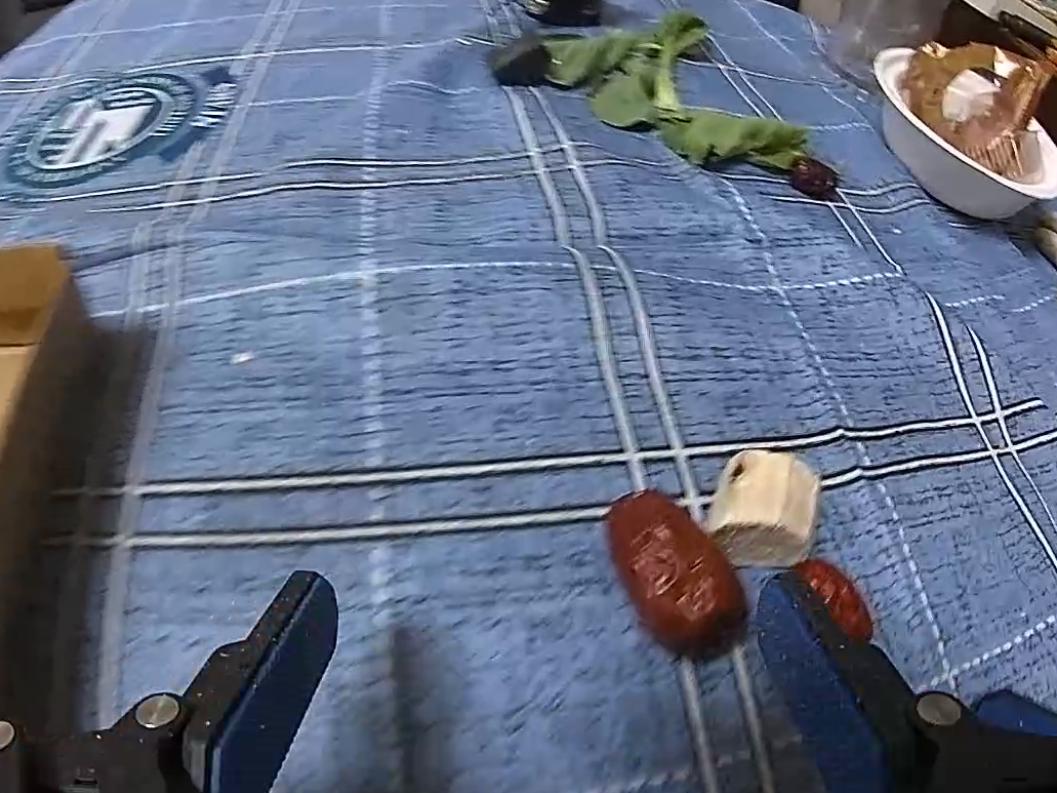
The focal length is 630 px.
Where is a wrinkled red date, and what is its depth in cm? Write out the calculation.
Position in the image: (685, 589)
Edges: (630, 596), (719, 549)
Span in the image = √((719 - 630)² + (596 - 549)²) = 101 px
True span ≈ 2.3 cm
Depth = focal length · true span / span in the image = 630 · 2.3 / 101 = 14.3 cm
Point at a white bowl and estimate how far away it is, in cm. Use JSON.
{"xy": [947, 172], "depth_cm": 29.5}
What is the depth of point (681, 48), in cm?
36.6
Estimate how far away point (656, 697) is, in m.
0.139
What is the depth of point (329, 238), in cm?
21.1
